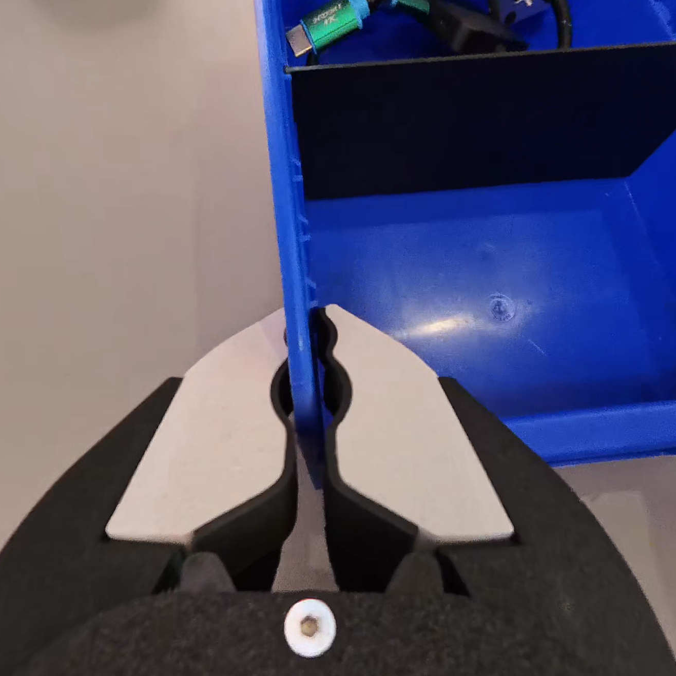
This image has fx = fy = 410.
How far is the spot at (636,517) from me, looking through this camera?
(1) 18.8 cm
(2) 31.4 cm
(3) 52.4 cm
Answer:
1
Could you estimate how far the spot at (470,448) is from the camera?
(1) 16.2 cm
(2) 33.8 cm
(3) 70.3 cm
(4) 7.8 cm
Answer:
4
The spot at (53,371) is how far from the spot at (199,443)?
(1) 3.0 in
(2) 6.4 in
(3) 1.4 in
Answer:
2
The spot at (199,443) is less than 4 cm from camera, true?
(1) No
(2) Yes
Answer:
1
